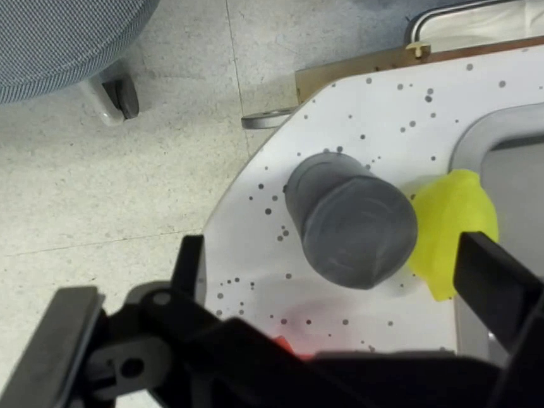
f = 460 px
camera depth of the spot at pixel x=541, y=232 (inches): 11.8
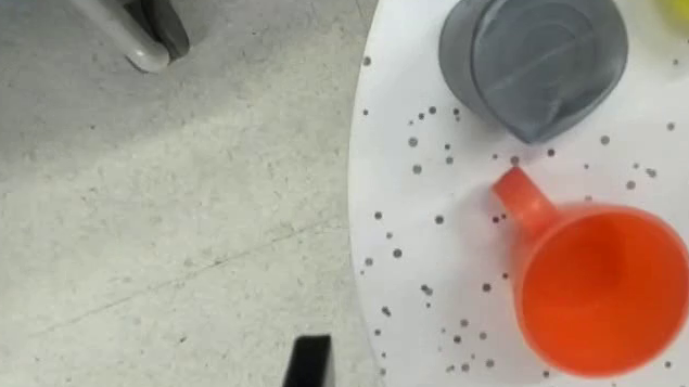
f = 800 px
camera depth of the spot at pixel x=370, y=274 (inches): 11.4
